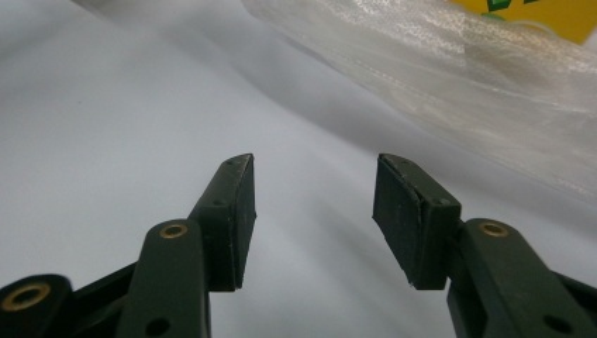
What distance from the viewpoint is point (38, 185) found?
0.644 ft

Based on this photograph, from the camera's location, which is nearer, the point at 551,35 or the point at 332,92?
the point at 551,35

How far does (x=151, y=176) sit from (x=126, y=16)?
18.2 cm

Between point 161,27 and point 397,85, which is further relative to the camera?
point 161,27

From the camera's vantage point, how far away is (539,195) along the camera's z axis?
136 mm

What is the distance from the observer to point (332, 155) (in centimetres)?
16.5

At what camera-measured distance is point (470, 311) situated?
0.065 m

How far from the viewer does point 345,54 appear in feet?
0.648

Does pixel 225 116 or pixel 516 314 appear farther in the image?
pixel 225 116

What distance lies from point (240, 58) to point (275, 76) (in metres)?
0.035

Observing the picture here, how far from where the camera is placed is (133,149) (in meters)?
0.195

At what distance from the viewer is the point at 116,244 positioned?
164 mm

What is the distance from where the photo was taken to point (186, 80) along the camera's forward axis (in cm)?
21.7

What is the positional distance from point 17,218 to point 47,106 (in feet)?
0.313

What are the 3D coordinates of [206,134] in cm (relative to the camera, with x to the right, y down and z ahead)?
(-5.7, -2.1, 18.9)

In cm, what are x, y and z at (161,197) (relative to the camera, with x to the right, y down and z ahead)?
(-7.7, 1.7, 17.3)

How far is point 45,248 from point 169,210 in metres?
0.075

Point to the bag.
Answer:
[456,85]
